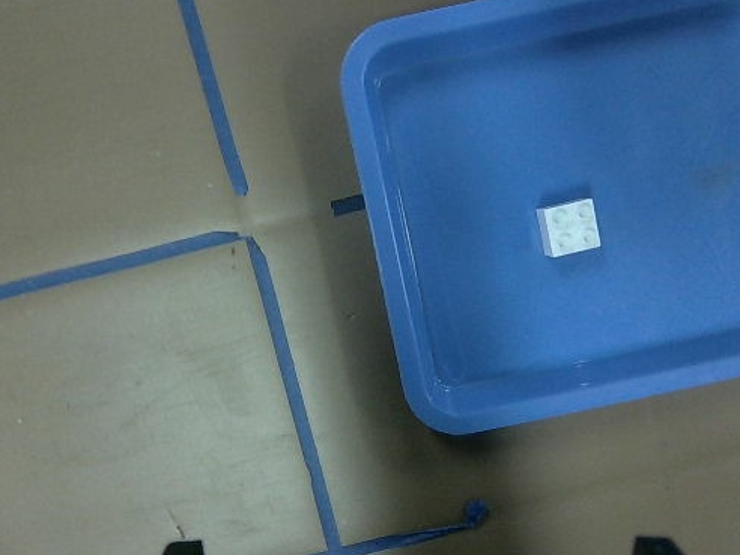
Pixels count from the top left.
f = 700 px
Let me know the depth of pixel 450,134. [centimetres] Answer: 46.5 cm
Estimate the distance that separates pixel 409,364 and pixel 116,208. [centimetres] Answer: 22.1 cm
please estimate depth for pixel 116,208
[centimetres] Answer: 46.5 cm
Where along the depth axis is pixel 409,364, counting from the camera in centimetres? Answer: 45.4 cm
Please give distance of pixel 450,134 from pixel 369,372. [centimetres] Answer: 17.2 cm
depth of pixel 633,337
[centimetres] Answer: 48.8 cm
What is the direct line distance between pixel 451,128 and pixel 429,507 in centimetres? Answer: 26.9 cm
